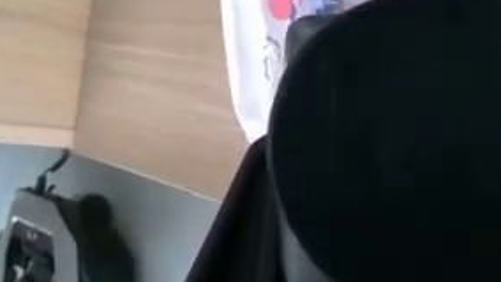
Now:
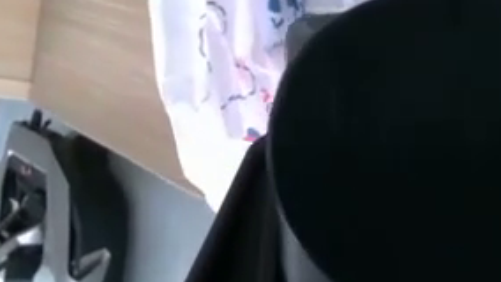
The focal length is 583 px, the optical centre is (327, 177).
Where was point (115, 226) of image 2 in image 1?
out of view
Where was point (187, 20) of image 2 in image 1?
[254, 50]
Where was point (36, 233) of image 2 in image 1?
out of view
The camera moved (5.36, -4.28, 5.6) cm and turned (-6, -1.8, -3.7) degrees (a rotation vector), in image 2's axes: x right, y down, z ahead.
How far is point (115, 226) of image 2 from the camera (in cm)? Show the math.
Same point in image 1: out of view, so can't triangulate
Depth by eye ≈ 160.2 cm
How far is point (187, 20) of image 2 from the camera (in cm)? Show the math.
Same point in image 1: (254, 50)
Lens distortion: small
Without the rotation = (254, 50) rotated by (6, 1.8, 3.7) degrees = (281, -19)
Shift in x = 281 − 187 = 94 px
Pixels from centre = 281 − 327 = -46 px
Depth = (focal length × move right − pixels from centre × move ahead) ÷ shift = (583 × 5.36 − (-46) × 5.6) ÷ 94 = (3124.88 − (-257.6)) ÷ 94 = 3382.48 ÷ 94 = 36.0 cm
